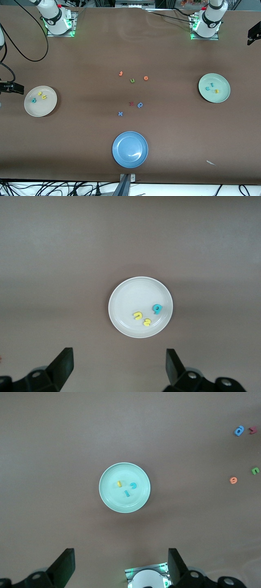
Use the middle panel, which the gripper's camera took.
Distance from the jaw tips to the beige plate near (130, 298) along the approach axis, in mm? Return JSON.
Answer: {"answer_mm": 333}
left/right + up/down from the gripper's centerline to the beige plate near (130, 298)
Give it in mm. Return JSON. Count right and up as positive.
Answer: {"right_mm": 11, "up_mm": 10}
